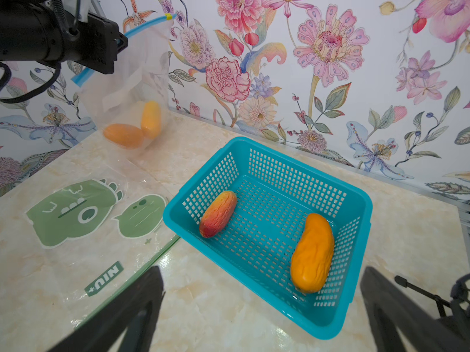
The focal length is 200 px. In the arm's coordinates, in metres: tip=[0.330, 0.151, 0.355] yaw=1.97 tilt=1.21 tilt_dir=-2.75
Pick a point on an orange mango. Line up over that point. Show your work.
Orange mango: pixel (217, 215)
Spot straight below the gripper: (263, 341)
Gap right in the image ≈ -0.104 m
Gap up in the image ≈ 0.195 m
Image right, in the arm's axes = (cos(yaw), sin(yaw)) = (cos(1.97), sin(1.97)) = (-0.389, 0.921)
Image up, in the arm's axes = (-sin(yaw), cos(yaw)) = (-0.921, -0.389)
Move = gap right × image right + gap up × image up = -0.104 × (-0.389, 0.921) + 0.195 × (-0.921, -0.389) = (-0.139, -0.172) m
New position = tip + move = (0.330, 0.151) + (-0.139, -0.172) = (0.191, -0.021) m
Distance to move = √((-0.139)² + (-0.172)²) = 0.221 m
Lined up before moving (within 0.02 m)? 0.221 ≥ 0.02, so no
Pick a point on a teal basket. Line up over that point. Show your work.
Teal basket: pixel (281, 189)
Spot straight below the gripper: (263, 341)
Gap right in the image ≈ 0.045 m
Gap up in the image ≈ 0.287 m
Image right, in the arm's axes = (cos(yaw), sin(yaw)) = (cos(1.97), sin(1.97)) = (-0.389, 0.921)
Image up, in the arm's axes = (-sin(yaw), cos(yaw)) = (-0.921, -0.389)
Move = gap right × image right + gap up × image up = 0.045 × (-0.389, 0.921) + 0.287 × (-0.921, -0.389) = (-0.282, -0.070) m
New position = tip + move = (0.330, 0.151) + (-0.282, -0.070) = (0.048, 0.081) m
Distance to move = √((-0.282)² + (-0.070)²) = 0.291 m
Lined up before moving (within 0.02 m)? 0.291 ≥ 0.02, so no
